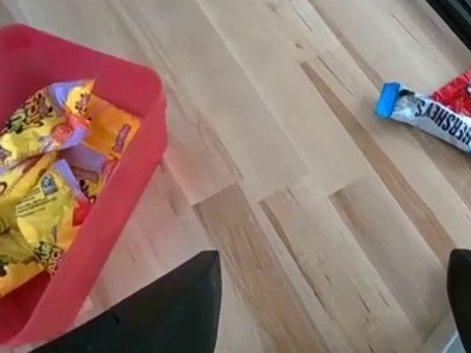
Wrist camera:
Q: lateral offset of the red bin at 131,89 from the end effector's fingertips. left: 12.7 centimetres
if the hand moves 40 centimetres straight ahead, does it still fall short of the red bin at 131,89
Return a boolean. false
